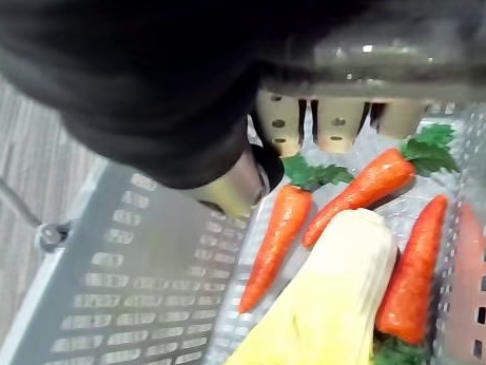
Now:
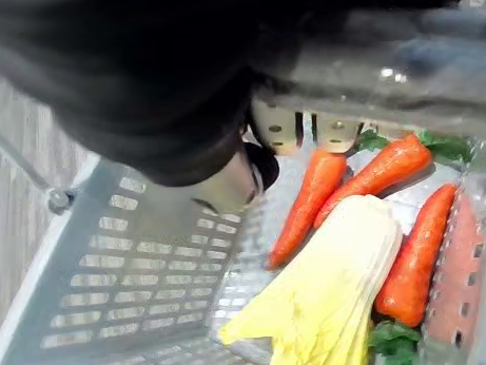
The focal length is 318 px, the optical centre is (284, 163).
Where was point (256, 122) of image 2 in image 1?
on the gripper
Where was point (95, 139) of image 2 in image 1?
on the gripper
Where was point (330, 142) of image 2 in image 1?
on the gripper
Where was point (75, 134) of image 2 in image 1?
on the gripper
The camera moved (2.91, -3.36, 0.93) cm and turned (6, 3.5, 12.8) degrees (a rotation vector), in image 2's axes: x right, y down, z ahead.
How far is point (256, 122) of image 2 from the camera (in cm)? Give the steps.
Same point in image 1: it moves with the camera, so can't triangulate
Depth ≈ 9.6 cm
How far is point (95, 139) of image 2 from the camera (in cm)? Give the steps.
Same point in image 1: it moves with the camera, so can't triangulate
Depth ≈ 6.5 cm
